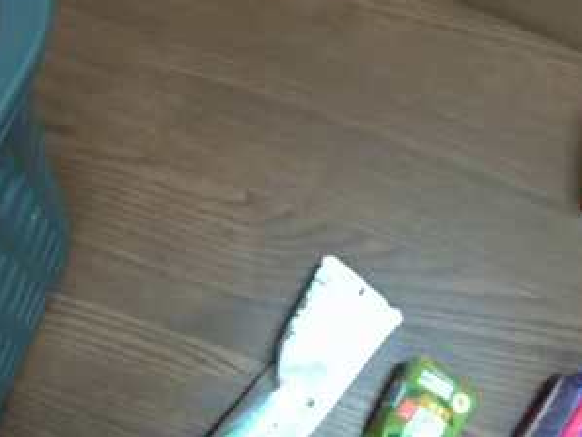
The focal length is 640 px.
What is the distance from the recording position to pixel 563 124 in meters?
0.570

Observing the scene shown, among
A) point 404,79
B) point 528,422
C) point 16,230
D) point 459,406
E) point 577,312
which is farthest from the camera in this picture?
point 404,79

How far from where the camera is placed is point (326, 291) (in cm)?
47.0

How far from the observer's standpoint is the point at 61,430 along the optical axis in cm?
45.1

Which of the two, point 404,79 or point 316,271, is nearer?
point 316,271

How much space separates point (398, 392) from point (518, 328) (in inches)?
5.09

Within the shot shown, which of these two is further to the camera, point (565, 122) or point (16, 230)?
point (565, 122)

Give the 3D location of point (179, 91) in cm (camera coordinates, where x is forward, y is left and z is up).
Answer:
(54.2, 8.9, 10.3)

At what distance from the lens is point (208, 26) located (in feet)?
1.851

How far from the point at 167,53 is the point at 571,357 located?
0.420 metres

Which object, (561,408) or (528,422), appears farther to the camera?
(528,422)

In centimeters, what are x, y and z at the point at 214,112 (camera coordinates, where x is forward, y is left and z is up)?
(53.9, 6.1, 8.6)

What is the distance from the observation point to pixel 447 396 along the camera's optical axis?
43.5cm

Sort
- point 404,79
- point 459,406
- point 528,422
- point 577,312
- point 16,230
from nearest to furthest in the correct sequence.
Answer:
point 16,230 < point 459,406 < point 528,422 < point 577,312 < point 404,79

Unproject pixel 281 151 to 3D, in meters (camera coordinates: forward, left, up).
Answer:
(0.533, 0.006, 0.054)

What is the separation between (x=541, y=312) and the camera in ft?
1.672

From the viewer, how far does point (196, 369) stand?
472 mm

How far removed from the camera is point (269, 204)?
0.518 m

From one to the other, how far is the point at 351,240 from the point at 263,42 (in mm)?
190

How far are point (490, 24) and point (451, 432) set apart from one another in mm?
380

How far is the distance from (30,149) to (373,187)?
0.285 m

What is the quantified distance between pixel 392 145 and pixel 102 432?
318 millimetres

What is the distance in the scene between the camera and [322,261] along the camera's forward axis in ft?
1.660
